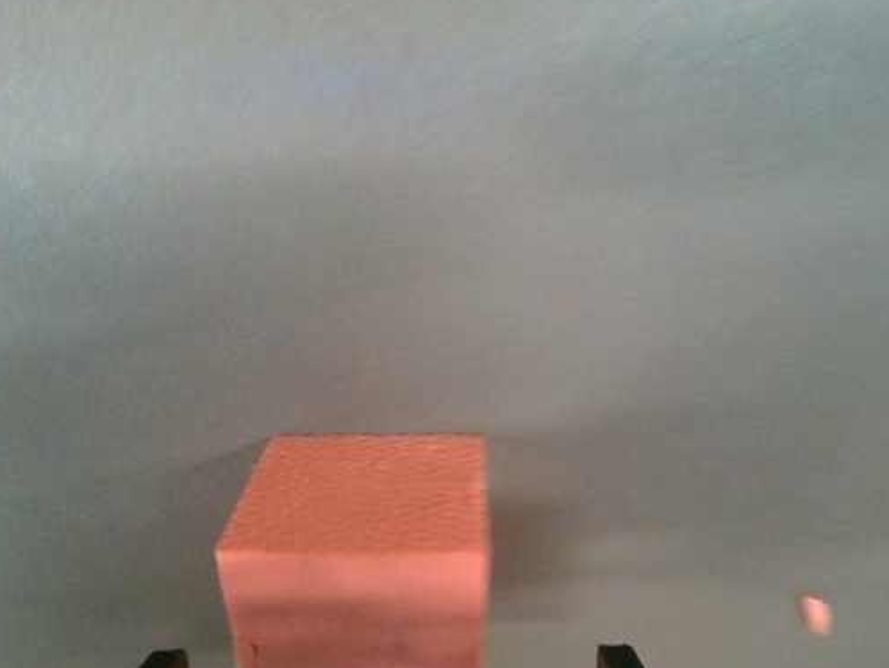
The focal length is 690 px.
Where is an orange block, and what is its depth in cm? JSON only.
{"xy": [352, 554], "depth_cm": 13.8}
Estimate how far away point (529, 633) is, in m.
0.221
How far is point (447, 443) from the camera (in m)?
0.187
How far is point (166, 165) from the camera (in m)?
0.166
